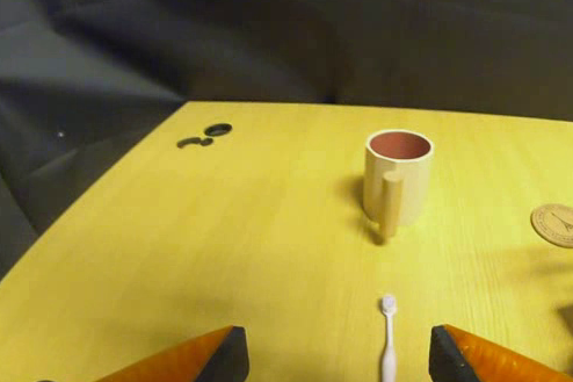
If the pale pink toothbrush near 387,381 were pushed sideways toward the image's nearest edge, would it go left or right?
right

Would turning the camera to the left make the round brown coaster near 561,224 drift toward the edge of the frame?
yes

